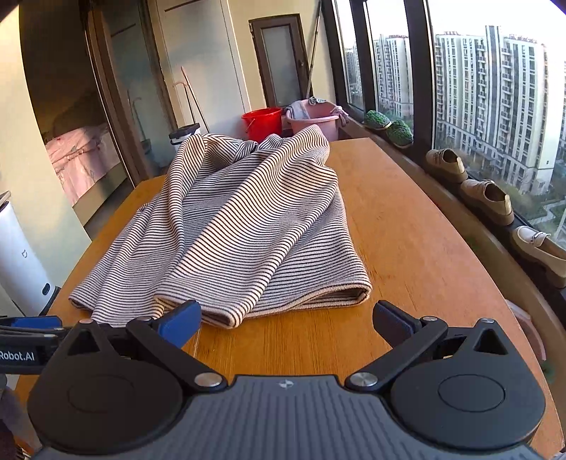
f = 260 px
Question: How much distance separates the camera from the surface at (x=367, y=292) (m)? A rough figure will do. Digits only.
Answer: 0.21

Question: Does the gap between the lens and the bed at (x=81, y=155) exceed 0.8 meters?
Answer: Yes.

Question: Would the wooden table at (x=406, y=226) be more than 0.6 meters from the camera in this shot?
Answer: No.

Question: Estimate the real-world distance between the wooden table at (x=406, y=226) and the bed at (x=81, y=155). Give it in m. A rough figure will do. Digits only.
Answer: 2.13

Question: How far into the scene is the surface at (x=161, y=118), counting from the camera (m)? A rough figure will do. Digits only.
Answer: 2.01

Question: 0.17 meters: is the surface at (x=332, y=197) farther than that from the camera?
Answer: Yes.

Question: What distance separates the surface at (x=245, y=206) from the camera (m)? A rough figure will do. Digits only.
Answer: 0.30

Question: Roughly how far is the surface at (x=456, y=143) from the surface at (x=161, y=118) in the actual scene (m)? A rough figure will do. Digits only.
Answer: 2.25

